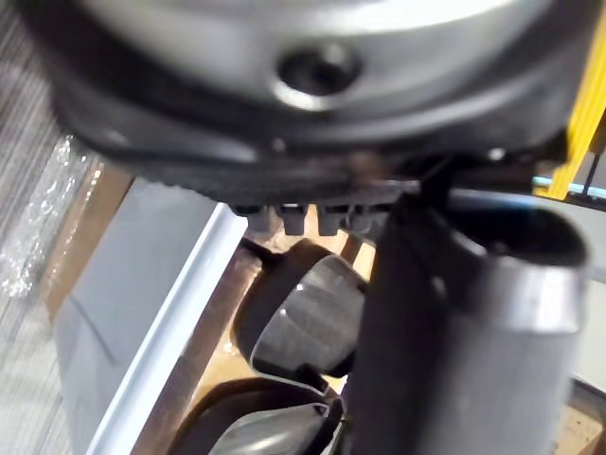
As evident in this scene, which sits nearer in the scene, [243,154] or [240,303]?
[243,154]

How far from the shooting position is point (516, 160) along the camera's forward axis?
5.0cm

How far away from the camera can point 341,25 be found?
3.9cm

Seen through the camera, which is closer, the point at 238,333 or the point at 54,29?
the point at 54,29

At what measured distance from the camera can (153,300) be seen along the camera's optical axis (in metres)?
0.276

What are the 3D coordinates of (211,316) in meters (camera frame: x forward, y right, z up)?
(0.282, -0.104, -0.069)

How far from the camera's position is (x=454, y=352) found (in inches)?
1.89

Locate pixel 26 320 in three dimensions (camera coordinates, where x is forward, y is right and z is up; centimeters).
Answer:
(63.2, -65.7, -16.6)

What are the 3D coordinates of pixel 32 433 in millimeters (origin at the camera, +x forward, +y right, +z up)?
(733, -758, -495)

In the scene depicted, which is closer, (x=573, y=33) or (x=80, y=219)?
(x=573, y=33)

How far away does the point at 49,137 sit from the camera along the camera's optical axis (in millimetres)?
542

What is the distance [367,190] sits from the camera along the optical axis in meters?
0.065

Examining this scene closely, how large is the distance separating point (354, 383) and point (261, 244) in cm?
22.9

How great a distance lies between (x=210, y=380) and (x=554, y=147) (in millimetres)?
336

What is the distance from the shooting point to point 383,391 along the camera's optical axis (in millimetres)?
62

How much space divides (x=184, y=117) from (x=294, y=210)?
0.075m

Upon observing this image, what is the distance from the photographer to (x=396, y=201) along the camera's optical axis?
0.066 m

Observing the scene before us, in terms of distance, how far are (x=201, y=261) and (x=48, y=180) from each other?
1.800 feet

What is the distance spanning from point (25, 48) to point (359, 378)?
0.754 metres

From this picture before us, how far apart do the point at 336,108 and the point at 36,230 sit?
0.795 metres

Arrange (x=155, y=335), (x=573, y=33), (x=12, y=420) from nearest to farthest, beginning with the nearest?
(x=573, y=33) < (x=155, y=335) < (x=12, y=420)

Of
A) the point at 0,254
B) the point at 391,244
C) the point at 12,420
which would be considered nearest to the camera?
the point at 391,244

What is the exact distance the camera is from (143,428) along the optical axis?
0.908ft
